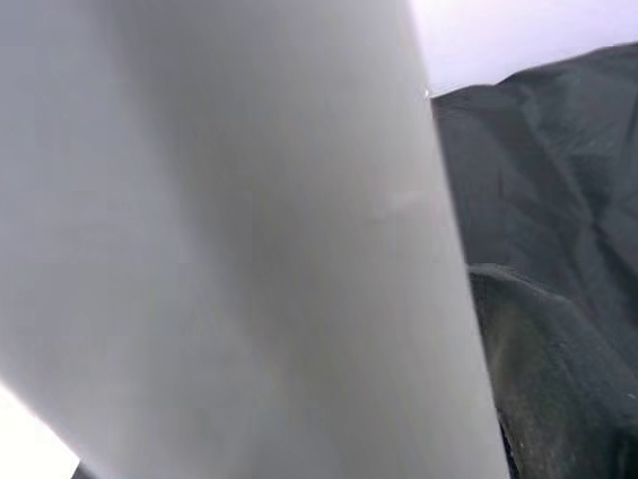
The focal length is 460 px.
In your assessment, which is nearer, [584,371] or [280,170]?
[584,371]

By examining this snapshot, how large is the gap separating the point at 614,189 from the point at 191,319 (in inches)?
11.34

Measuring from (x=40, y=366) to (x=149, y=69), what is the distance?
5.4cm

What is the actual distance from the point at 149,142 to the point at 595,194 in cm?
28.2

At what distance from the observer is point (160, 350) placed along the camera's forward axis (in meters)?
0.069

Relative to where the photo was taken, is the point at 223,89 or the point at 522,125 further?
the point at 522,125

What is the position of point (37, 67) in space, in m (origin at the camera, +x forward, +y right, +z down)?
(0.076, -0.046, -0.028)

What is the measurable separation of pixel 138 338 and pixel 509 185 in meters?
0.307

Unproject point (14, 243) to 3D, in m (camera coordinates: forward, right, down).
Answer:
(0.075, -0.050, 0.001)

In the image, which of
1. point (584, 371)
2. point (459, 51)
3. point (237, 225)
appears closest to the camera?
point (584, 371)

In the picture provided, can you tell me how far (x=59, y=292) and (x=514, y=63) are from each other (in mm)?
518

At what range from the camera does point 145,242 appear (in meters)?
0.076

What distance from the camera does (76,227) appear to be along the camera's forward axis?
7.4 cm

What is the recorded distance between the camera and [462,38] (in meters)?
0.481

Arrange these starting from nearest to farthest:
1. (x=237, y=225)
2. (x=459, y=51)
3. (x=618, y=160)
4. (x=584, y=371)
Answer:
(x=584, y=371) < (x=237, y=225) < (x=618, y=160) < (x=459, y=51)

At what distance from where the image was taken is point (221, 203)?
8.5 centimetres

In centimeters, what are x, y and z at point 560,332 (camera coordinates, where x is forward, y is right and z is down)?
(6.3, 3.4, 1.3)

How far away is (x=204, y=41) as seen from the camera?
0.095 meters

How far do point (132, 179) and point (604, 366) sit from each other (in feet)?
0.252

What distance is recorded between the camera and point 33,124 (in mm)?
74

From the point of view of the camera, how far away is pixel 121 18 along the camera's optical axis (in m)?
0.082

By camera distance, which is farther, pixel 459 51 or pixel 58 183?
pixel 459 51

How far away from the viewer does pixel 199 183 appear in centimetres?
8.4
